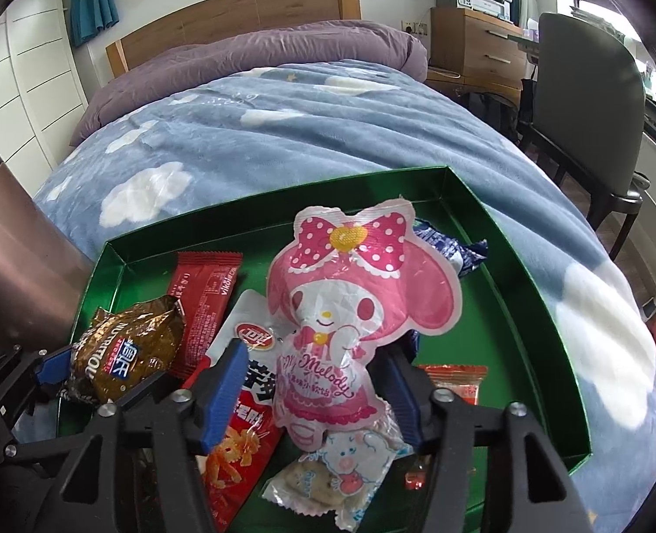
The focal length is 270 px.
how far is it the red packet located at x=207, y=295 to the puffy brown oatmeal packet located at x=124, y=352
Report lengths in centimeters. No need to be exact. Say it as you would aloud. Seven centimetres
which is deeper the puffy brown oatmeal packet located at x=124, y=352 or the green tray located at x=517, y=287 The green tray
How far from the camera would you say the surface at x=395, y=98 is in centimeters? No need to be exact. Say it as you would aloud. Thirty-nine centimetres
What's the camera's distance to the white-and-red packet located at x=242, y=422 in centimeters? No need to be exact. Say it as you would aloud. Eleven centimetres
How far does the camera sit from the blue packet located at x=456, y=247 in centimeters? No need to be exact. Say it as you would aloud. Thirteen centimetres
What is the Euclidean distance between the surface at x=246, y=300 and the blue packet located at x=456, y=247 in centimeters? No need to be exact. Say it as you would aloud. Twelve centimetres
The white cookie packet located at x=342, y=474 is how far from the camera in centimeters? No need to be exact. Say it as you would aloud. Eight centimetres
